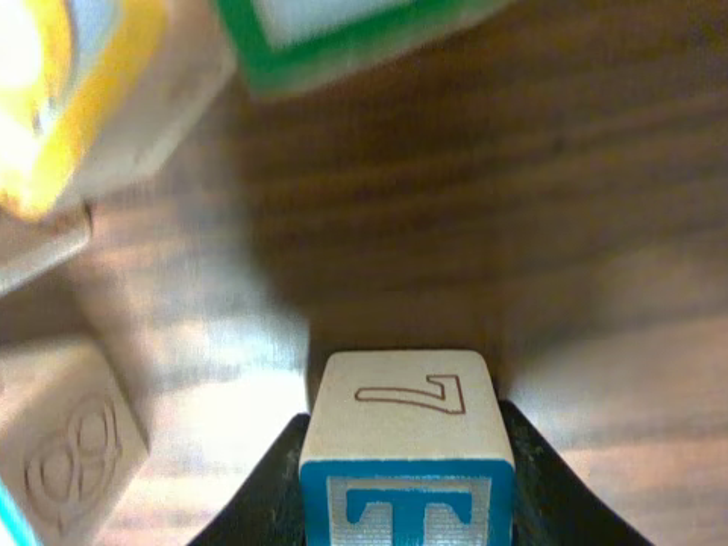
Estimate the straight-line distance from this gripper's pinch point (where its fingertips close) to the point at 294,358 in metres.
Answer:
0.026

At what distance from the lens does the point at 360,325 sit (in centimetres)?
9.5

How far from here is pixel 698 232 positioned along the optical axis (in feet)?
0.274

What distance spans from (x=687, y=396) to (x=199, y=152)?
105 mm

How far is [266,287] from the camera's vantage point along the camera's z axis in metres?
0.093

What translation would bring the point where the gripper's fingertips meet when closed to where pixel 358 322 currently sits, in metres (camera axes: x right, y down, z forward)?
(-0.006, -0.025, 0.000)

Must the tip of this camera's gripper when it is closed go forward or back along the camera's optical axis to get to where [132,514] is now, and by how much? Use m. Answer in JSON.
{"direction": "forward", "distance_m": 0.022}

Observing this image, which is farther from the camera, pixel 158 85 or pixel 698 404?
pixel 698 404

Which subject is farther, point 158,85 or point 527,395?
point 527,395

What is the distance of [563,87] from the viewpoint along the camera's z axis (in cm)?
7.7

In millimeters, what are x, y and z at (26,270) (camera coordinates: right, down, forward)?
(-51, 0, 77)

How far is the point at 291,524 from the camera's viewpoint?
6.9 centimetres

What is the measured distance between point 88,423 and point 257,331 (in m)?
0.034

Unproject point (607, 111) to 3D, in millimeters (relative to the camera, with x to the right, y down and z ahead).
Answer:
(40, -26, 77)

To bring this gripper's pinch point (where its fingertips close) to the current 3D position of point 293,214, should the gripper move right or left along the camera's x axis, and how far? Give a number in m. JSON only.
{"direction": "left", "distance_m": 0.017}

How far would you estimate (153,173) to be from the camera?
87 mm

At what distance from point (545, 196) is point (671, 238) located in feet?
0.081

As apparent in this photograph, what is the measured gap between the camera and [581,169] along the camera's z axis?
3.19 inches

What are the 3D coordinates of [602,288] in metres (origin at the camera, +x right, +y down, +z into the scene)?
(0.044, 0.003, 0.089)

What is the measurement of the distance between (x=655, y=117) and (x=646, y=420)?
61mm

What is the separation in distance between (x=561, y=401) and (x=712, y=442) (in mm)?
35

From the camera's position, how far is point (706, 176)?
80 mm

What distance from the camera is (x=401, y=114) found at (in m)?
0.080

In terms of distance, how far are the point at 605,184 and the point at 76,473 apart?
10.4 cm

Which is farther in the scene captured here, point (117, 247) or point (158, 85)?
point (117, 247)
